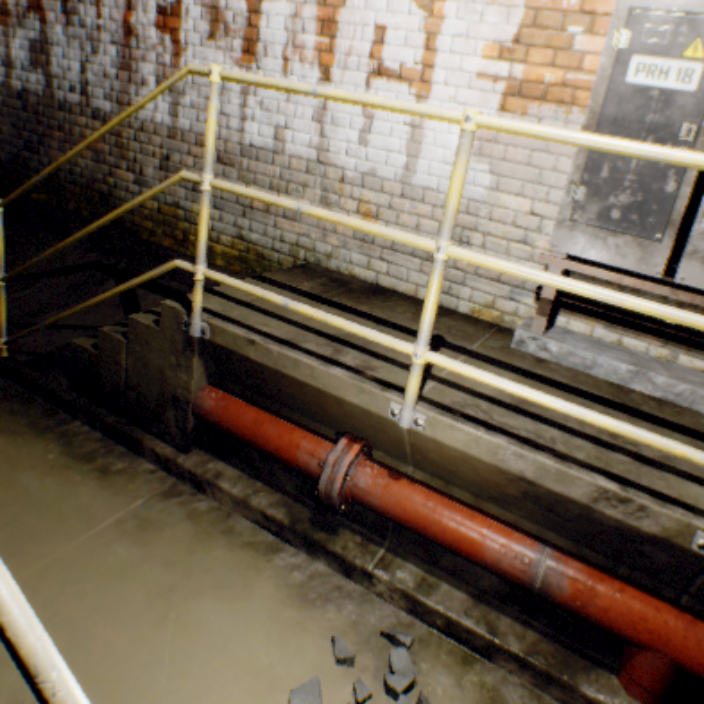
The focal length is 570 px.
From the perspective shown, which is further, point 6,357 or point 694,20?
point 6,357

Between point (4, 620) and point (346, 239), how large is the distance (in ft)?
11.3

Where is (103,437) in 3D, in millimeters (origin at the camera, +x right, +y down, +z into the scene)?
(-1519, 505, 3653)

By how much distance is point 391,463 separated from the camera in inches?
118

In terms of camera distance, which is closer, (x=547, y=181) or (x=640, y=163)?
(x=640, y=163)

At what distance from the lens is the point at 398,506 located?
2.76 m

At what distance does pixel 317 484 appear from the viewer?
123 inches

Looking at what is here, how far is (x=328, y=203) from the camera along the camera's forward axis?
406 cm

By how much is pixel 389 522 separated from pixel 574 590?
90 cm

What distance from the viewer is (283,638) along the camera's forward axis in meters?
2.61

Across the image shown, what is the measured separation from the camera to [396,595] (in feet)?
9.25

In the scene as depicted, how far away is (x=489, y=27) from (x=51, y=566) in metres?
3.58

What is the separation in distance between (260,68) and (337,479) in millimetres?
2967

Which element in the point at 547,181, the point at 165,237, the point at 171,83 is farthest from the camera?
the point at 165,237

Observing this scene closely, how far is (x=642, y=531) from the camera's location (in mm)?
2207

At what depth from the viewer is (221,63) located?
13.6ft

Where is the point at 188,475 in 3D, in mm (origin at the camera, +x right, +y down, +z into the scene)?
(-910, 675, 3358)

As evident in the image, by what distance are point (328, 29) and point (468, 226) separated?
162 centimetres

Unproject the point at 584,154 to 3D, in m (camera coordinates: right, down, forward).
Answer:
(1.21, -1.03, 2.85)

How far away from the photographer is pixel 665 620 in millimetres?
2300

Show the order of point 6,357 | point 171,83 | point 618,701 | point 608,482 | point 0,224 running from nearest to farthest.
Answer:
point 608,482 < point 618,701 < point 171,83 < point 0,224 < point 6,357

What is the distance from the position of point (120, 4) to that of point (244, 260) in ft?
7.58
